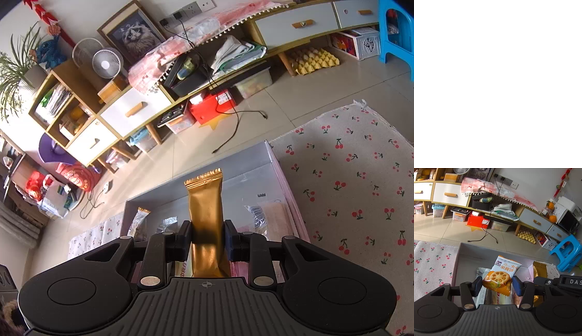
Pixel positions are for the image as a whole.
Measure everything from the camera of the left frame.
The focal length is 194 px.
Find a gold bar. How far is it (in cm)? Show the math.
Pixel: (205, 207)
Edges: (192, 225), (223, 223)
Span in the image = √((223 − 192)² + (225 − 223)²) = 31 px
Actual span ≈ 2.1 cm
Distance = focal length × actual span ÷ span in the image = 194 × 2.1 ÷ 31 = 13.1 cm
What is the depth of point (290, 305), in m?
0.043
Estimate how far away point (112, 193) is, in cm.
113.2
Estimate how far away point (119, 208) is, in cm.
100.6
